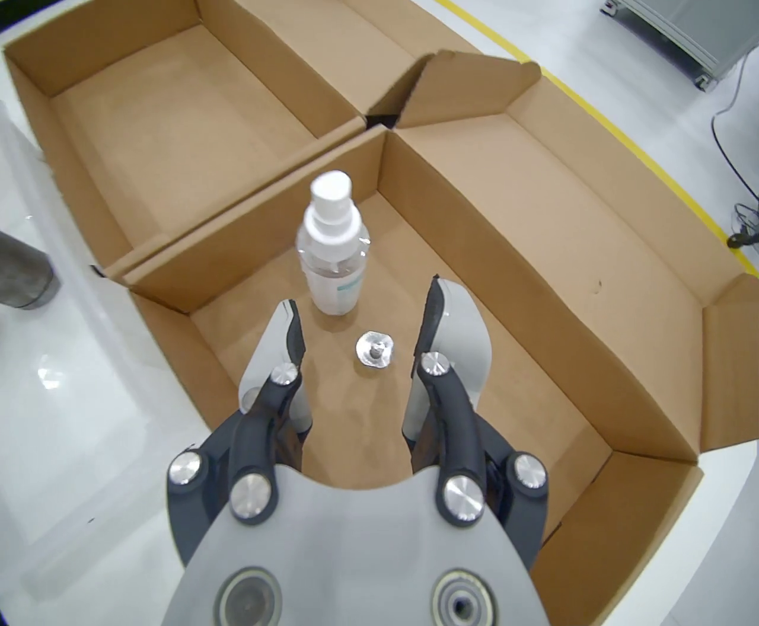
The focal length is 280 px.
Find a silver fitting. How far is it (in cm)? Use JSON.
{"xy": [375, 348], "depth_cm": 18.5}
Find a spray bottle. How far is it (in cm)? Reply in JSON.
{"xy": [334, 255], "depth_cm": 14.0}
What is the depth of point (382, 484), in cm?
20.2
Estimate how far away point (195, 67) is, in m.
0.305
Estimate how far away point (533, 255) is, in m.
0.194
